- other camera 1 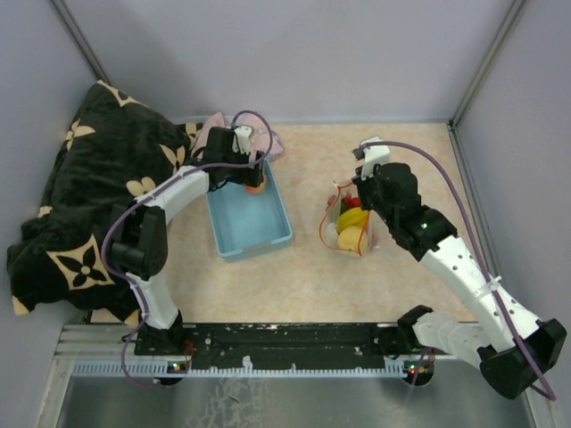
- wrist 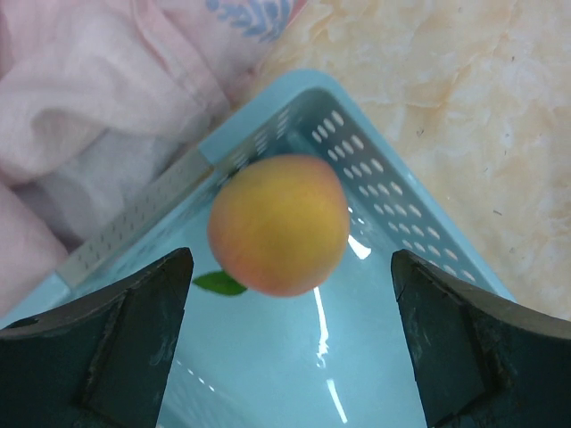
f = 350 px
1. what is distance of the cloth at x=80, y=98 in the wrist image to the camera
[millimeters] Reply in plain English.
The cloth at x=80, y=98 in the wrist image lies at roughly 161 mm from the camera.
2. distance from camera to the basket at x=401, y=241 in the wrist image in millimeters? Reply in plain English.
From where the picture was taken, the basket at x=401, y=241 in the wrist image is about 224 mm away.
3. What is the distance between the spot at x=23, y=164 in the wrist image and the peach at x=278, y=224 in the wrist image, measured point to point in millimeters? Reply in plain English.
As the crow flies, the spot at x=23, y=164 in the wrist image to the peach at x=278, y=224 in the wrist image is 128 mm.
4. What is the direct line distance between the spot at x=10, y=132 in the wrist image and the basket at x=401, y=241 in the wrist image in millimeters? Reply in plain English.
The basket at x=401, y=241 in the wrist image lies at a distance from the spot at x=10, y=132 in the wrist image of about 220 mm.
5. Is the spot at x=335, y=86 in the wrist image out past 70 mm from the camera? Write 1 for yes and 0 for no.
1
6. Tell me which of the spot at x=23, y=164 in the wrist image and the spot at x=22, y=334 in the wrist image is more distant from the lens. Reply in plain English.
For the spot at x=23, y=164 in the wrist image versus the spot at x=22, y=334 in the wrist image, the deeper object is the spot at x=23, y=164 in the wrist image.
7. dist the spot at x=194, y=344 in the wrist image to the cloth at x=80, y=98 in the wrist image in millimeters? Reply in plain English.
distance from the spot at x=194, y=344 in the wrist image to the cloth at x=80, y=98 in the wrist image is roughly 162 mm
